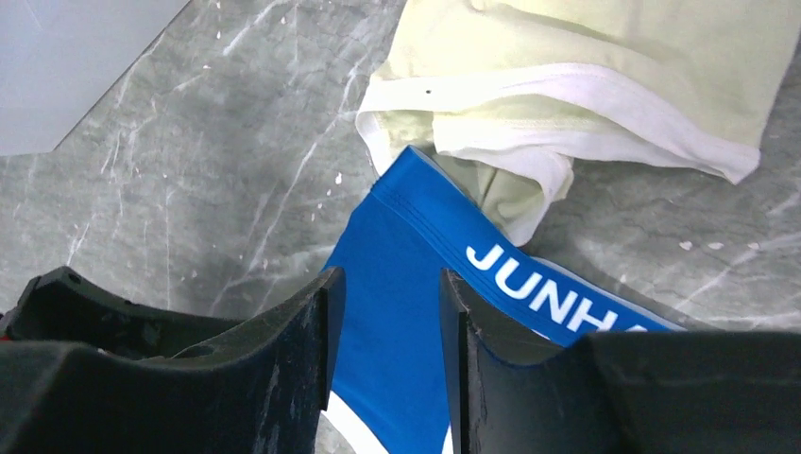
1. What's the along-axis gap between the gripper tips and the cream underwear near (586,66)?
about 0.053 meters
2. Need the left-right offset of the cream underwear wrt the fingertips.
right by 0.068 meters
